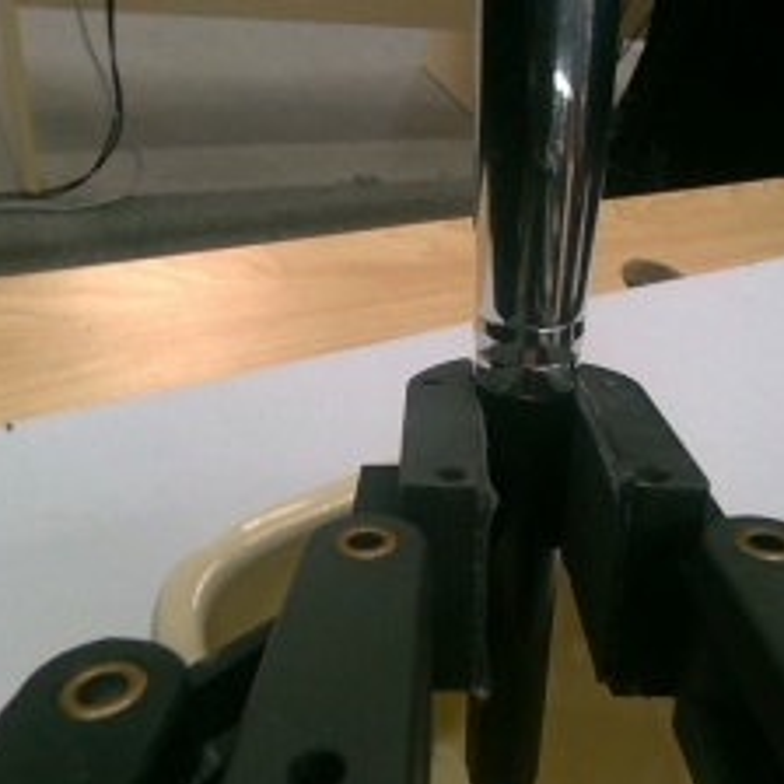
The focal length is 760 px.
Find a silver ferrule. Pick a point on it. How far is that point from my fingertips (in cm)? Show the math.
Where the fingertips would meet: pixel (509, 434), depth ≈ 11.2 cm
Silver ferrule: pixel (547, 40), depth ≈ 7.8 cm
Forward = object depth - fingertip depth = 7.8 - 11.2 = -3.4 cm
Right of the fingertips ≈ 0.1 cm
Down from the fingertips ≈ -4.1 cm
Straight-line distance = √(forward² + right² + down²) = √((-3.4)² + 0.1² + (-4.1)²) = 5.3 cm
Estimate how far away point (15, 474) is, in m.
0.25
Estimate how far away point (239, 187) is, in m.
1.63
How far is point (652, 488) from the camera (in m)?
0.08
